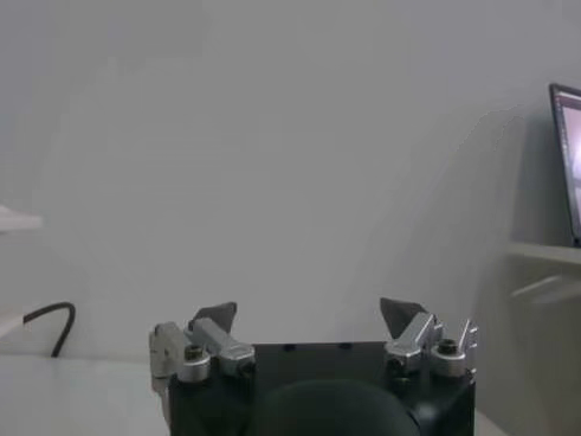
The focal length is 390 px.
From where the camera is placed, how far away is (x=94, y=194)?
49.3 cm

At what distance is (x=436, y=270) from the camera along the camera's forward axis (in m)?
0.578

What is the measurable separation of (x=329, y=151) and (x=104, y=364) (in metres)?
0.401

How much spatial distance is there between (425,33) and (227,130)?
1.070 feet

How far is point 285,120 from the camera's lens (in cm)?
53.3

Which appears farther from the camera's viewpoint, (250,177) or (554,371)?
(554,371)

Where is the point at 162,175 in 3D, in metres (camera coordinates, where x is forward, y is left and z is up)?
(0.506, 0.164, 0.054)

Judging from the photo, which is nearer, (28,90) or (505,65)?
(28,90)

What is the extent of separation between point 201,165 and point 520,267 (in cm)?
50.5

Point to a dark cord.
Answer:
(71,318)

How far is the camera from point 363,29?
55.1cm

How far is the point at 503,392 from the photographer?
0.601m

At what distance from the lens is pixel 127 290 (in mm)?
503

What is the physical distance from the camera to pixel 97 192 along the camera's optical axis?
1.619 feet

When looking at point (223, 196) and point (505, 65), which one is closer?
point (223, 196)

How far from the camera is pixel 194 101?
510 millimetres

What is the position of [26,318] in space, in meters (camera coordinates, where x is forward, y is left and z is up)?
(0.466, 0.315, -0.119)

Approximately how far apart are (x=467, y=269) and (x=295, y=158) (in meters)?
0.313
